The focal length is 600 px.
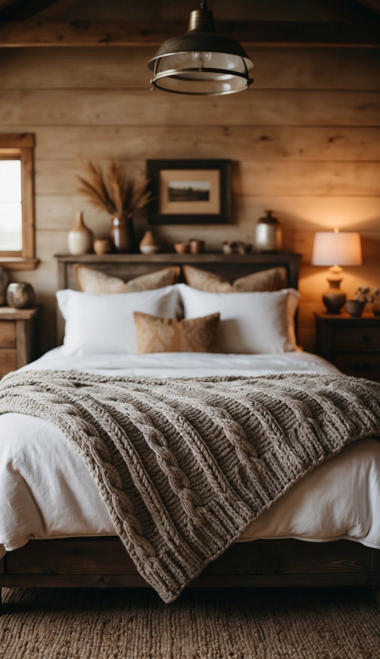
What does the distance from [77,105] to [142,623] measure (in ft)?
10.5

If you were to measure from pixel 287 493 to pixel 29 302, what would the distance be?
251cm

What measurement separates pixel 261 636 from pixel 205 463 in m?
0.57

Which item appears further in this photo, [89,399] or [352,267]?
[352,267]

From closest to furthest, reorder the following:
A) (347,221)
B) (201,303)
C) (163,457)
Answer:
(163,457) < (201,303) < (347,221)

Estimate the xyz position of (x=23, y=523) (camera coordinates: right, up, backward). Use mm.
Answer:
(-497, -580, -1797)

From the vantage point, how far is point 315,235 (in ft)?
13.0

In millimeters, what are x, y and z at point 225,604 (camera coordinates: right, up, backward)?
(119, -927, -2029)

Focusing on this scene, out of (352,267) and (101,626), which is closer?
(101,626)

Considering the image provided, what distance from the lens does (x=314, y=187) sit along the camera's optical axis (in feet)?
13.2

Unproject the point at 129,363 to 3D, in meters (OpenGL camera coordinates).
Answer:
(-0.29, -0.16, -2.88)

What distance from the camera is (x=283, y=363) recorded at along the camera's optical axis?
295cm

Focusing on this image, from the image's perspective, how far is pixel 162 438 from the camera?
185 centimetres

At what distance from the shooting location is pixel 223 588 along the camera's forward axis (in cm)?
211

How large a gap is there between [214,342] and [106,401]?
4.07ft

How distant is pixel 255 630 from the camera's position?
1895 millimetres

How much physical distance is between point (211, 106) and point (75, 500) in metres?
2.95

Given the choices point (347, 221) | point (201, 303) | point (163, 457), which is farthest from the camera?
point (347, 221)

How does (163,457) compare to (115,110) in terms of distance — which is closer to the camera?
(163,457)

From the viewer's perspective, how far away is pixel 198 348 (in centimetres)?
314

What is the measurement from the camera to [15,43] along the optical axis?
347cm

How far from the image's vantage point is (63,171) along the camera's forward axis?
157 inches

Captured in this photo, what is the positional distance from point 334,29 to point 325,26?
0.28 feet
